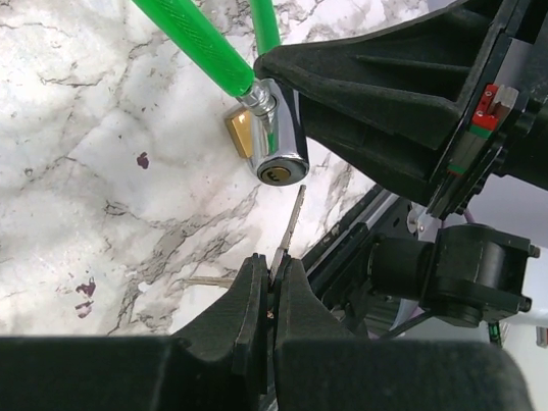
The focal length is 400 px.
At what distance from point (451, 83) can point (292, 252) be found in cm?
22.2

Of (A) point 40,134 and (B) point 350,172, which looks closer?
(A) point 40,134

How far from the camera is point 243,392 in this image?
0.068 m

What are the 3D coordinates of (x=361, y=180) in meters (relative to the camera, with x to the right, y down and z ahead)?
(0.093, -0.027, 0.418)

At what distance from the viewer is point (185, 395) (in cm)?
4.5

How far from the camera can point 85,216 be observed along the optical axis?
221 millimetres

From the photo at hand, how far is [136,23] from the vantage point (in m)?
0.237

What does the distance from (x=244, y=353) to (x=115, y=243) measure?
18.5 centimetres

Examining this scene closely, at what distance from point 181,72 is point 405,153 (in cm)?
16.0

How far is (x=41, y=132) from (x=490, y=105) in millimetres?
202

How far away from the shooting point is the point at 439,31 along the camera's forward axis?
16.7 centimetres

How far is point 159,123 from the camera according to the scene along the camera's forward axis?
25.0cm

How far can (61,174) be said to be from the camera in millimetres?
212

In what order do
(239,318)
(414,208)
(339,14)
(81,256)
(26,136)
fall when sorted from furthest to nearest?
(414,208), (339,14), (81,256), (26,136), (239,318)

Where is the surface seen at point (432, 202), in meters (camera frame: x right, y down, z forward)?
(0.071, -0.001, 0.176)

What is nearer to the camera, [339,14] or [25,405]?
[25,405]

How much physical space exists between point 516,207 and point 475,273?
0.352 metres

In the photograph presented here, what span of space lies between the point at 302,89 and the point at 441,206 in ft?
0.268

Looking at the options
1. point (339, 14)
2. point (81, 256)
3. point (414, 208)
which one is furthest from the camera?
point (414, 208)

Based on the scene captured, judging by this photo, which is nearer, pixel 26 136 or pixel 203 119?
pixel 26 136

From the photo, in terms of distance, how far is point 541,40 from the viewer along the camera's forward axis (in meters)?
0.137

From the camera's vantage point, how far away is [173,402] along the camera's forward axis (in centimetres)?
4.2

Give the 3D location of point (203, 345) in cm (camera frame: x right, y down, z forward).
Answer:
(-1.3, 2.5, 7.1)
